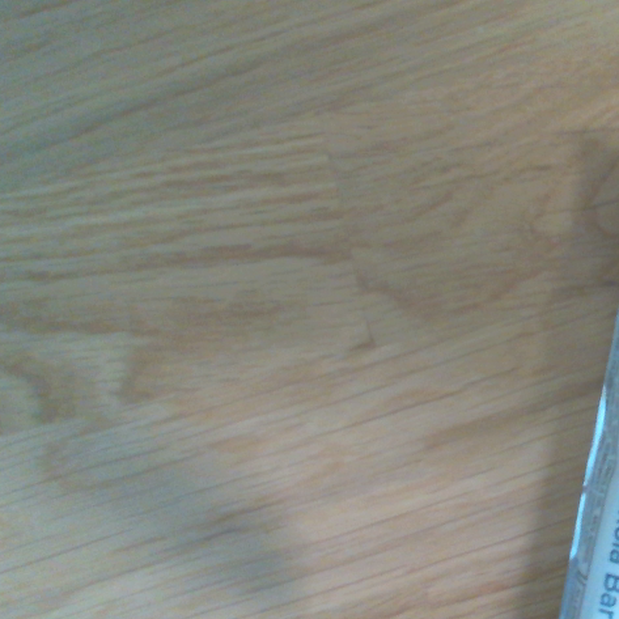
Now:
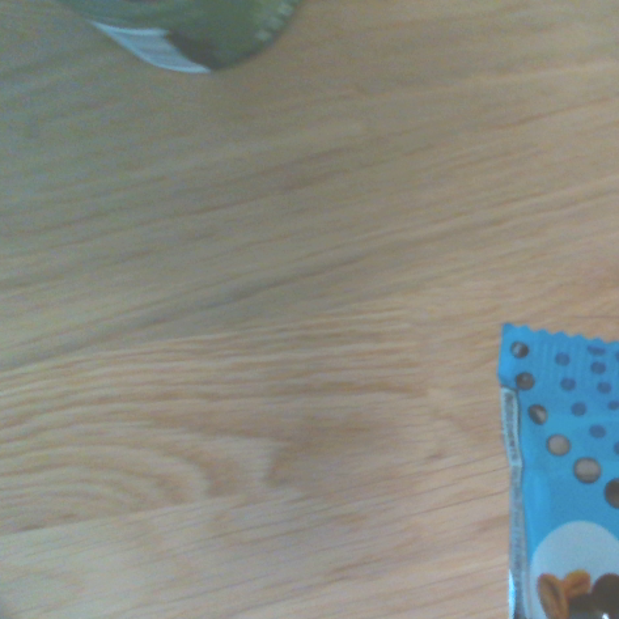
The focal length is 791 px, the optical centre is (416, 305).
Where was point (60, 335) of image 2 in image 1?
out of view
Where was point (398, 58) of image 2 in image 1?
out of view
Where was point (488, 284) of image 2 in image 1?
[435, 95]
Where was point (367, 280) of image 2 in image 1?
[261, 99]
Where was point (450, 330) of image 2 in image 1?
[385, 164]
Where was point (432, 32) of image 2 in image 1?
out of view
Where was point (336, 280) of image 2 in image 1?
[218, 101]
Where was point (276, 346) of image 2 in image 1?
[139, 200]
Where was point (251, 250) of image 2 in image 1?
[93, 63]
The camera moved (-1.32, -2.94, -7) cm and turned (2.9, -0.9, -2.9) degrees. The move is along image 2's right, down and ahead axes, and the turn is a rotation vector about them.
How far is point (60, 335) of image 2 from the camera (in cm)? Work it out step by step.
Same point in image 1: out of view, so can't triangulate
Depth: about 24.9 cm
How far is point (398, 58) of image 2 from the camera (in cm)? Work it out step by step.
Same point in image 1: out of view, so can't triangulate
Depth: about 24.4 cm
